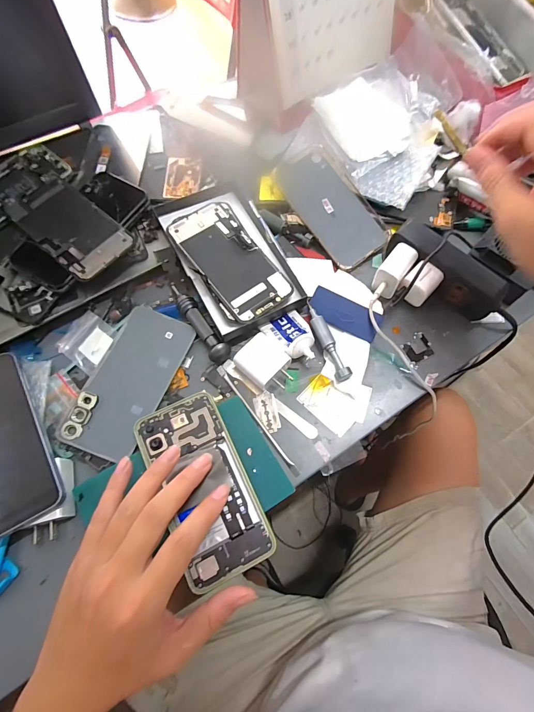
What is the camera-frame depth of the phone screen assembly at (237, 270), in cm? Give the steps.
Opposite edges: (194, 211), (268, 313)
True size parallel to the image plane ≈ 13.7 cm
Size in pixels = √((268 - 194)² + (313 - 211)²) = 126 px
Focal length ≈ 330 px
Depth = focal length · true size / size in pixels = 330 · 13.7 / 126 = 35.9 cm
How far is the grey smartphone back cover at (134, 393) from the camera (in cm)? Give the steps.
Opposite edges: (165, 316), (89, 454)
True size parallel to the image plane ≈ 15.7 cm
Size in pixels = √((165 - 89)² + (454 - 316)²) = 158 px
Depth = focal length · true size / size in pixels = 330 · 15.7 / 158 = 32.8 cm
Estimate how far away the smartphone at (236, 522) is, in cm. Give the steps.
Opposite edges: (166, 407), (237, 576)
True size parallel to the image plane ≈ 15.9 cm
Size in pixels = √((237 - 166)² + (576 - 407)²) = 183 px
Depth = focal length · true size / size in pixels = 330 · 15.9 / 183 = 28.7 cm
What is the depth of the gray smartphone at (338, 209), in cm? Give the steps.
Opposite edges: (284, 160), (364, 262)
True size parallel to the image plane ≈ 15.7 cm
Size in pixels = √((364 - 284)² + (262 - 160)²) = 130 px
Depth = focal length · true size / size in pixels = 330 · 15.7 / 130 = 39.9 cm
